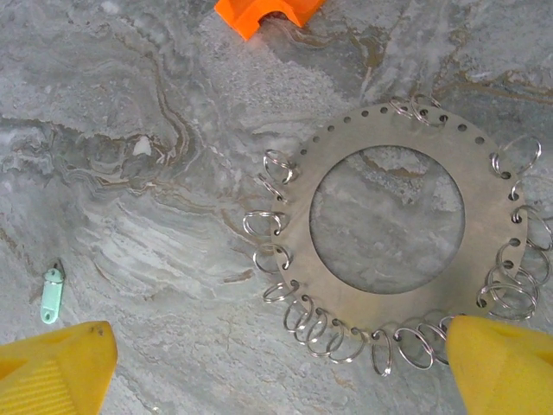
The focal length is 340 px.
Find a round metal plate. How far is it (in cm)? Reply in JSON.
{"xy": [375, 125], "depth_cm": 20.4}
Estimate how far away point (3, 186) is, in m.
0.37
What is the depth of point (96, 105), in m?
0.33
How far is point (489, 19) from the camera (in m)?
0.19
